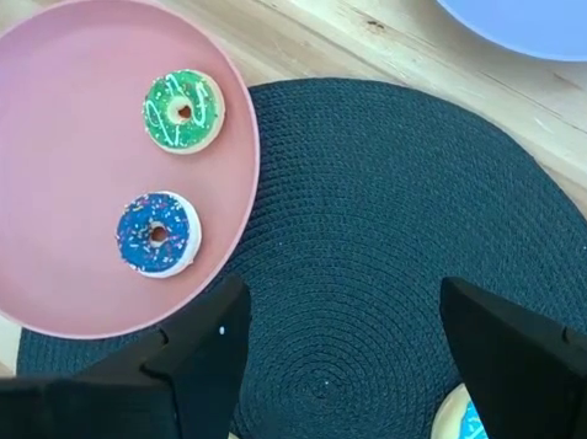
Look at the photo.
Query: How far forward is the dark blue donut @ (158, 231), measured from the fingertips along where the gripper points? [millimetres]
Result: About 121 millimetres
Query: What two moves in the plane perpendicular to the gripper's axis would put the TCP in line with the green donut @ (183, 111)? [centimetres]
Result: Left: 8.2 centimetres, up: 3.6 centimetres
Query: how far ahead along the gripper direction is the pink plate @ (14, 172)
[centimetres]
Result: About 15.1 centimetres
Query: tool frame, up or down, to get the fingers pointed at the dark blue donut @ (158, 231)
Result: Down
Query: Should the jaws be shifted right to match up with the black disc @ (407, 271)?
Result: Yes
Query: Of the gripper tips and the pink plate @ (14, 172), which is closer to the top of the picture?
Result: The pink plate @ (14, 172)
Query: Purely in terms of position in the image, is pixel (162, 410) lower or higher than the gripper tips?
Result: Lower
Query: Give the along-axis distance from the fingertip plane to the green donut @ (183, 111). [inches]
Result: About 5.6 inches
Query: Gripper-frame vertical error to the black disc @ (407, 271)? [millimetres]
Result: Down: 55 millimetres
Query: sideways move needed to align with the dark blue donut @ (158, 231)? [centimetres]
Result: Left: 9.8 centimetres
